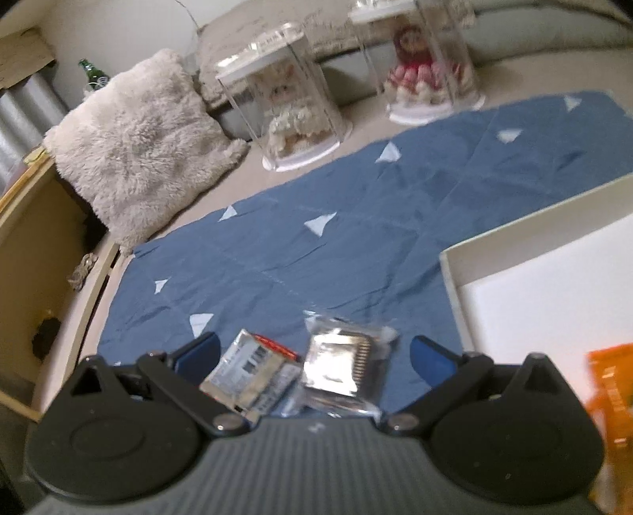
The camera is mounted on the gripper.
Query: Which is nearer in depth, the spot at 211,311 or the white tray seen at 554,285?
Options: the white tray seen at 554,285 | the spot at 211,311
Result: the white tray seen at 554,285
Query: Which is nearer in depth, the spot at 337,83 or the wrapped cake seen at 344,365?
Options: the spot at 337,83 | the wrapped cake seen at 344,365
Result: the wrapped cake seen at 344,365
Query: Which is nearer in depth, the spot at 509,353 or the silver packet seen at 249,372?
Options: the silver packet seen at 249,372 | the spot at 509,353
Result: the spot at 509,353
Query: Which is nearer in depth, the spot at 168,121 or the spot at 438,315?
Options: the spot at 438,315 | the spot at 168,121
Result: the spot at 438,315
